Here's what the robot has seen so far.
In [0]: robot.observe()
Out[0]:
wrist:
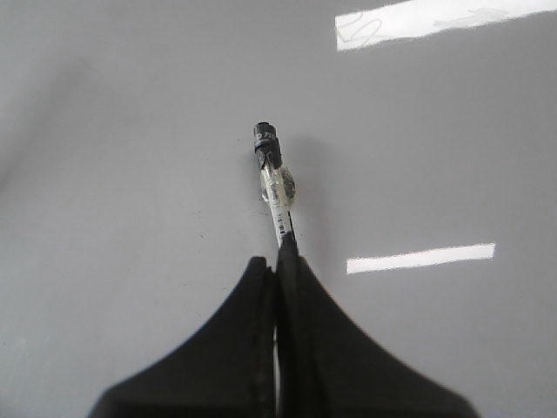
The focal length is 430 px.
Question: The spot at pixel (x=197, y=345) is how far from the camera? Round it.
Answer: about 0.08 meters

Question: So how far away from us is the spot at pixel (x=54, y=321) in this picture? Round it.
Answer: about 0.36 meters

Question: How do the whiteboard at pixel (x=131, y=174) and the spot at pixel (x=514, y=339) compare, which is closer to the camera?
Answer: the spot at pixel (x=514, y=339)

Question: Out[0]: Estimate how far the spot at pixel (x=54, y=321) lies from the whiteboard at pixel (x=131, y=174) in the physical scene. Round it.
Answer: about 0.14 meters

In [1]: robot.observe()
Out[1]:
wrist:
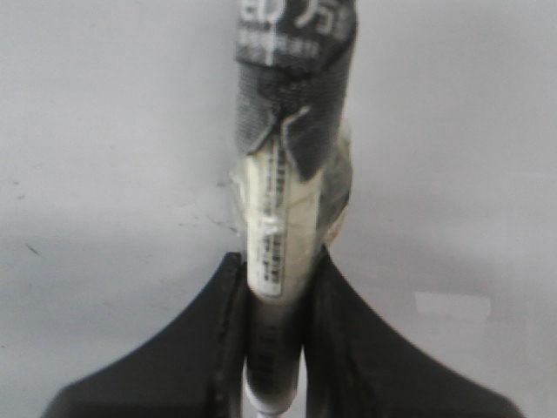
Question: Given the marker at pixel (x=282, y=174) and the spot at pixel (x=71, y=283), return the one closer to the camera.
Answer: the marker at pixel (x=282, y=174)

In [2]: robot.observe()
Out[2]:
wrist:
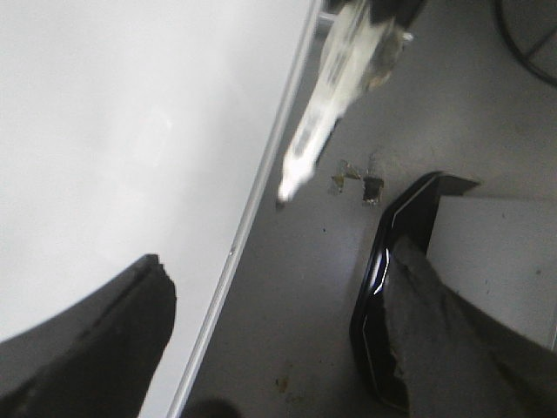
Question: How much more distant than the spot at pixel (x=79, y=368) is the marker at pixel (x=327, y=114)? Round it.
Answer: about 0.11 meters

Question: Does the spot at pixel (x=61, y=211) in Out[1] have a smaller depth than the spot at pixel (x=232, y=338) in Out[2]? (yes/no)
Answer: yes

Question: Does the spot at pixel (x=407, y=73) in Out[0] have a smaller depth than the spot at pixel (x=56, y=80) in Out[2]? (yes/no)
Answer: no

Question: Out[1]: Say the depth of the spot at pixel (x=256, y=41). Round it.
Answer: about 0.07 meters

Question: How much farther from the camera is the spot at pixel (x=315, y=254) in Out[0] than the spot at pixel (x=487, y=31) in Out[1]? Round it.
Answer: 0.26 meters

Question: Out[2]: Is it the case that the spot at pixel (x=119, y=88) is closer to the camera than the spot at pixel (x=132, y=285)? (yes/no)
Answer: no

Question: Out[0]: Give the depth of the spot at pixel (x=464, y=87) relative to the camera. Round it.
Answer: about 0.38 meters

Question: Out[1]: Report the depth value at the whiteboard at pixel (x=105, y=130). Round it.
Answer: about 0.11 meters

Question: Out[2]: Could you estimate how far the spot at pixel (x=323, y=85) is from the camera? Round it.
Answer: about 0.18 meters

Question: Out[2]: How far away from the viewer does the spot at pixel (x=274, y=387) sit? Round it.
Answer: about 1.05 meters

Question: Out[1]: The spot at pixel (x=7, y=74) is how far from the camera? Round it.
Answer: about 0.10 meters

